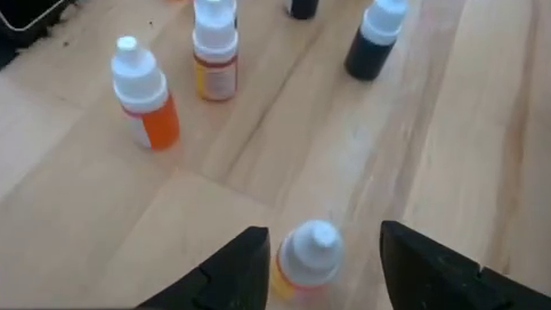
If the picture were rotated 90 degrees to the right, would the round white cap at (x=313, y=247) sit above or below the small bottle at (x=140, y=80)?

Below

In the camera image, which way does the gripper travel when it goes straight from the small bottle at (x=140, y=80) over to the round white cap at (x=313, y=247): left or right?

Right

